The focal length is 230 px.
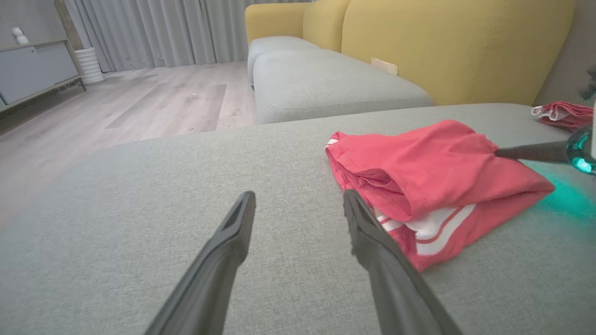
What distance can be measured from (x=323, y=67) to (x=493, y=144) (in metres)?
0.75

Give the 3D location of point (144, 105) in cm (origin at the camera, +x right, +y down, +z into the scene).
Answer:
(-122.5, -57.2, 178.7)

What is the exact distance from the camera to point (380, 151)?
271 millimetres

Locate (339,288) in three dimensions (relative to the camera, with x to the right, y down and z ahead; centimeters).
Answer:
(3.3, 9.0, 18.1)

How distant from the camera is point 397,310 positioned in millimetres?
59

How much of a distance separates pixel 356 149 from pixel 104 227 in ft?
0.98

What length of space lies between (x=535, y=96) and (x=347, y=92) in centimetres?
61.3

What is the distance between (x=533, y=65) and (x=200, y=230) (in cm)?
95.3

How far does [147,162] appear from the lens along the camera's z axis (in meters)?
0.34

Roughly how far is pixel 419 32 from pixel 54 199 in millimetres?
1082

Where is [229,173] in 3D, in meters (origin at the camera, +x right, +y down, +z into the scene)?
(-0.090, -0.004, 0.300)

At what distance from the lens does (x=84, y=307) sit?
0.563 ft

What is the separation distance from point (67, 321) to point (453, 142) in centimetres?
40.8

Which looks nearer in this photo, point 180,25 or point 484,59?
point 484,59

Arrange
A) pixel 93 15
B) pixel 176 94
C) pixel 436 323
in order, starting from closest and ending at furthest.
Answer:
pixel 436 323
pixel 176 94
pixel 93 15

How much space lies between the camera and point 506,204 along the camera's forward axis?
8.99 inches

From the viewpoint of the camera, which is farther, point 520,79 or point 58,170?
point 58,170

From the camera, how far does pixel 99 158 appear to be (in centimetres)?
37.9

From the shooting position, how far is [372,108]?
2.261ft

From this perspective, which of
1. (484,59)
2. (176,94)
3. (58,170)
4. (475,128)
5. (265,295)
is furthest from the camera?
(176,94)

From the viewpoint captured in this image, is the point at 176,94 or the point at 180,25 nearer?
the point at 176,94

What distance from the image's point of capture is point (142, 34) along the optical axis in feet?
9.86

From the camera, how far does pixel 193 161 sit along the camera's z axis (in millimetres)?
334
